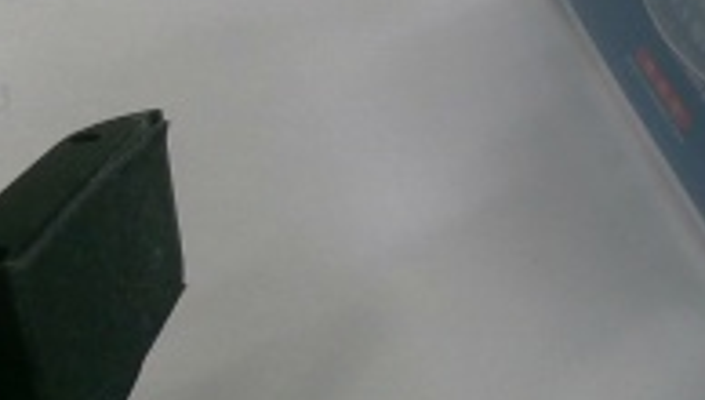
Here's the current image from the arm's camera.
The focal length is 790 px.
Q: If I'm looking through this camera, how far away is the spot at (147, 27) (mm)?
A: About 174 mm
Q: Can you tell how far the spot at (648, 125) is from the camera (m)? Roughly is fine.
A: About 0.17 m
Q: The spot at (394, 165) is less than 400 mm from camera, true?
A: Yes
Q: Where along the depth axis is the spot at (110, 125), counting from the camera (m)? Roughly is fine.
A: About 0.10 m
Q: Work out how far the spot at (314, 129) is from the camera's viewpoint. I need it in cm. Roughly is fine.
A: About 17 cm
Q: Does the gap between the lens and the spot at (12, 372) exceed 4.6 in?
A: No
